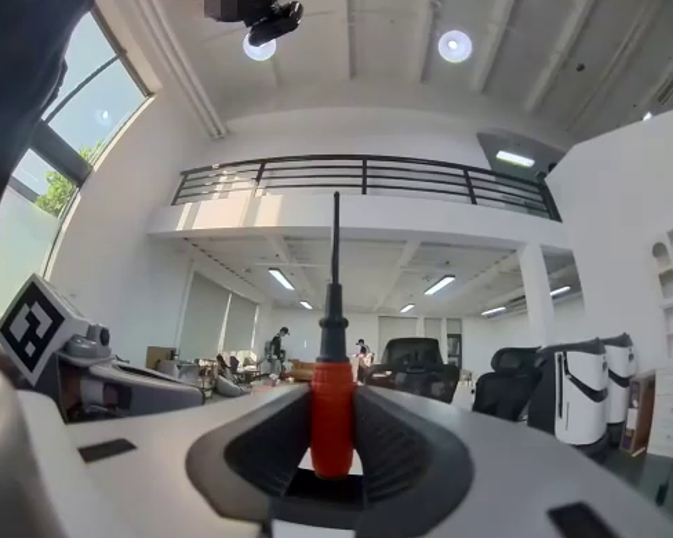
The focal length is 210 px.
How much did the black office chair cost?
I can't tell the chair's price from a photo.

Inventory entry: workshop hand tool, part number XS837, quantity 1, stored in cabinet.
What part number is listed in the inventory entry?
The part number listed is XS837.

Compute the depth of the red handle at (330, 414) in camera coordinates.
About 0.11 meters

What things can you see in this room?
I can see a screwdriver in a gripper, office chairs, people in the background, a balcony with a railing, ceiling lights, windows and a black-and-white square marker.

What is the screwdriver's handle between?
The two dark gripper fingers.

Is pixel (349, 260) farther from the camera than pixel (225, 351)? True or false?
False

